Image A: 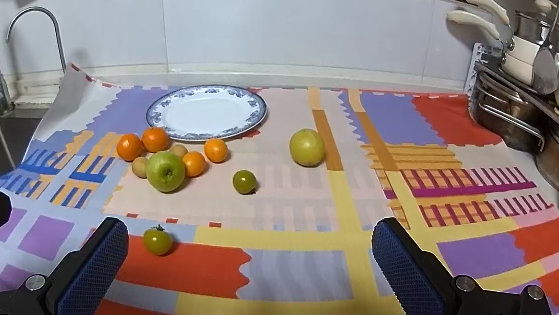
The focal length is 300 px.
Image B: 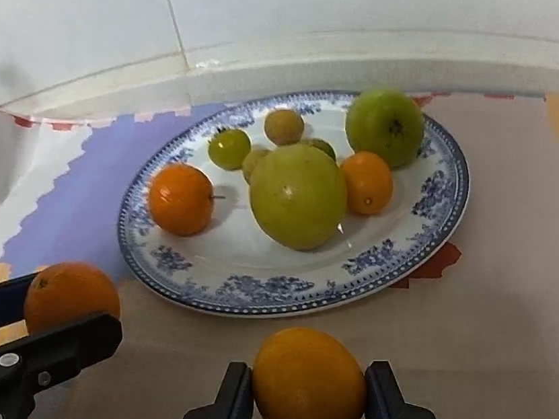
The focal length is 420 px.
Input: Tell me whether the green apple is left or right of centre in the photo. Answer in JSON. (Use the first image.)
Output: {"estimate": "left"}
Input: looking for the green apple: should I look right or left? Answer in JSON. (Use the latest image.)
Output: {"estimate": "right"}
